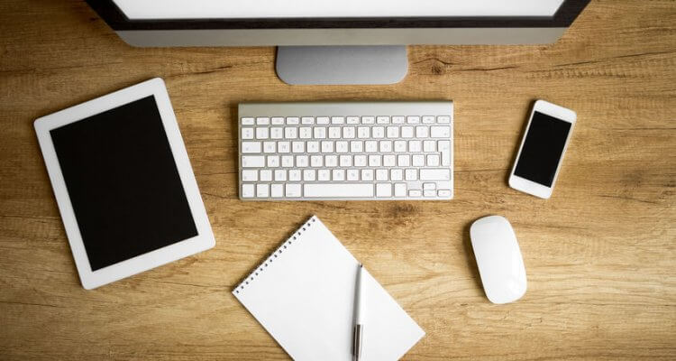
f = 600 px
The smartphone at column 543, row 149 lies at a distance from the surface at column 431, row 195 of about 16.1 cm.
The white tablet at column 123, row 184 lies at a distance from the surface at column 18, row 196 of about 15.2 cm.
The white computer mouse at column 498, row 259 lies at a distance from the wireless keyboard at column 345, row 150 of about 24.5 cm.
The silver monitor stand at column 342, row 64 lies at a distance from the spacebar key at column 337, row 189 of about 16.9 cm.
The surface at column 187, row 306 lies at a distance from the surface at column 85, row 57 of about 36.9 cm.
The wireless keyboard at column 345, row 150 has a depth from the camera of 79.2 cm.
